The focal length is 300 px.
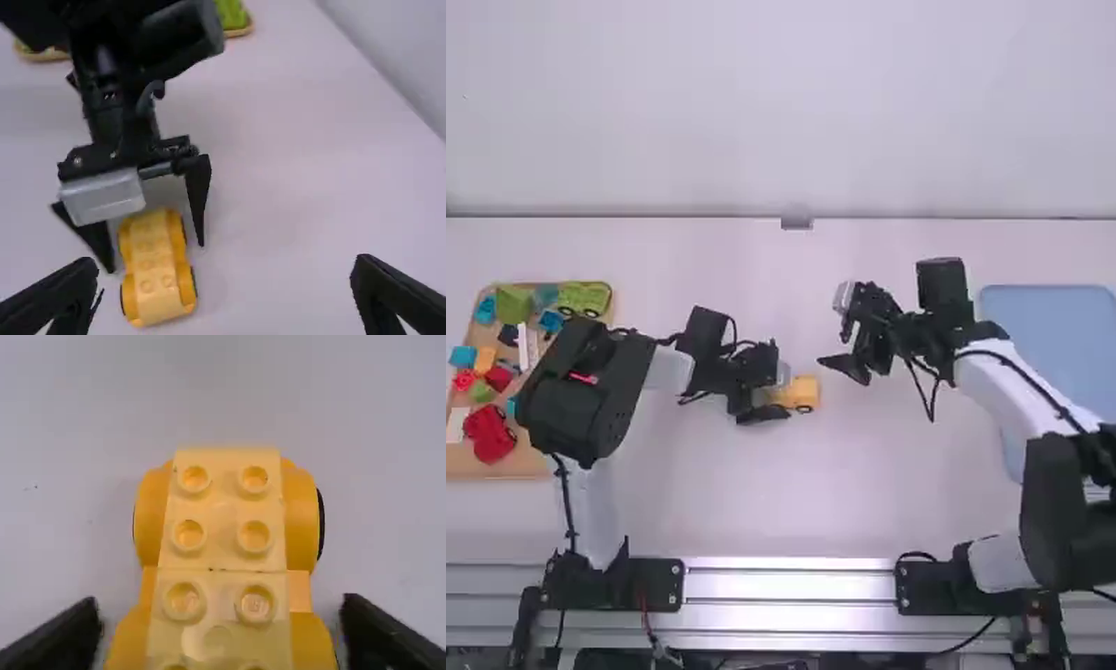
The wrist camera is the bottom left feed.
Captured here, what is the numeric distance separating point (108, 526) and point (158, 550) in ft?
0.151

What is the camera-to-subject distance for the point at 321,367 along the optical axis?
0.538ft

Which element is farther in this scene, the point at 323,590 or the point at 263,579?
the point at 323,590

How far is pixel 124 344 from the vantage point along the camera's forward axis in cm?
18.0

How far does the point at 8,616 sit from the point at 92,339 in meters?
0.161

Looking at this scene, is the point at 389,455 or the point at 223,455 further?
the point at 389,455

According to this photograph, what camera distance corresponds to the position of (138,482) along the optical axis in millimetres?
133

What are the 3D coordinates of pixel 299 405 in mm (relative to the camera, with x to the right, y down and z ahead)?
(38, -49, 151)

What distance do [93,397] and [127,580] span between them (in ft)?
0.340

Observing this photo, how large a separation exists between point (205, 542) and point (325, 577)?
60mm

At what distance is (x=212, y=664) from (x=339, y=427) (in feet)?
0.403

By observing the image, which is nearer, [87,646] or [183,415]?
[87,646]

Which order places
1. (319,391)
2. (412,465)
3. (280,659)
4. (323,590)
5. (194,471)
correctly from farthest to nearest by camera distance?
(319,391) > (412,465) > (323,590) > (194,471) > (280,659)

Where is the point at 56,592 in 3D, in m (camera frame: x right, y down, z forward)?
(-0.062, 0.034, 0.111)

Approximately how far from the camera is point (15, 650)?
0.201 ft

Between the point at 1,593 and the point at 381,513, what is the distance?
0.497 ft

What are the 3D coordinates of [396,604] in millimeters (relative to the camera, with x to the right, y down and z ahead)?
(61, 36, 105)

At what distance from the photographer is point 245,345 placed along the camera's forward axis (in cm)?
17.5

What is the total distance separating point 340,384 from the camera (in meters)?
0.158

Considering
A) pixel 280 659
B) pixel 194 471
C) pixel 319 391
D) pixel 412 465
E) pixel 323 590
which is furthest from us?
pixel 319 391

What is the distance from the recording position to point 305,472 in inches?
3.65

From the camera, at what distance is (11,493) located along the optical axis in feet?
0.434

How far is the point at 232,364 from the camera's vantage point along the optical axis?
0.550 feet
